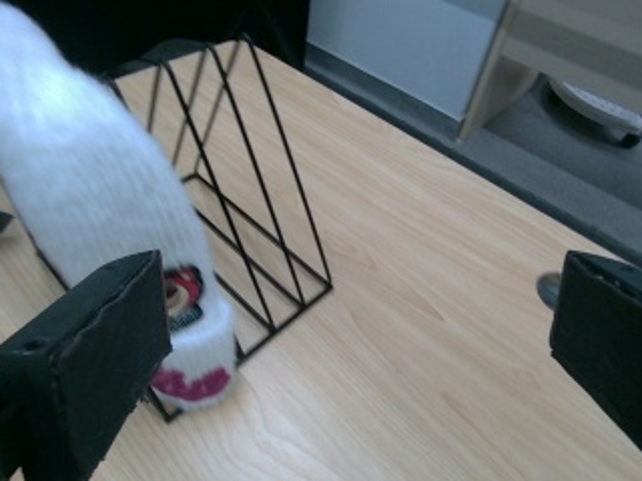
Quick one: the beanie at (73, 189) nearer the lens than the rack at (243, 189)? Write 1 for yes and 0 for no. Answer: 1
